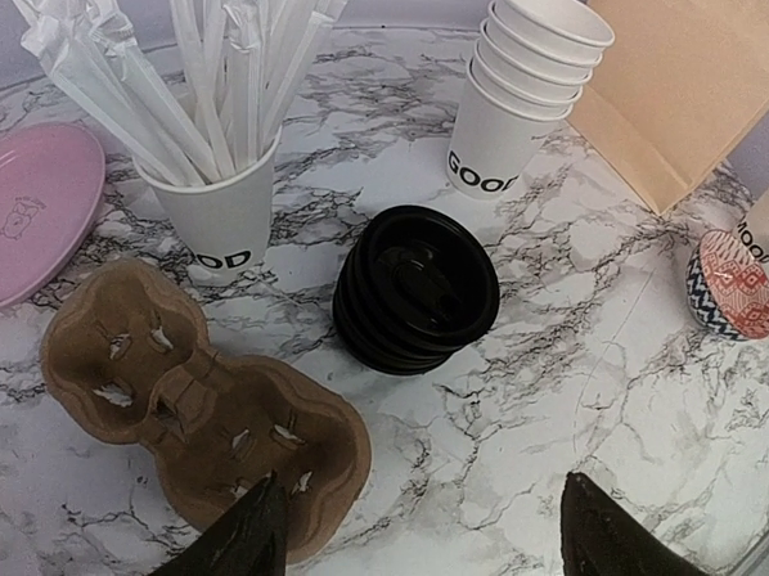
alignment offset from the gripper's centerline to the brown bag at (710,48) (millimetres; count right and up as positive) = 264, 153
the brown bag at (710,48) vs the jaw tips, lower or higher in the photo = higher
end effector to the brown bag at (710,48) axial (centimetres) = 30
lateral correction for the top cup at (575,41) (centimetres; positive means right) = 9
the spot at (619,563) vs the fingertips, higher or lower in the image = lower
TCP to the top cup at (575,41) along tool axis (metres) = 0.21
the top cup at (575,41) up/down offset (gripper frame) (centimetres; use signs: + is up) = 12
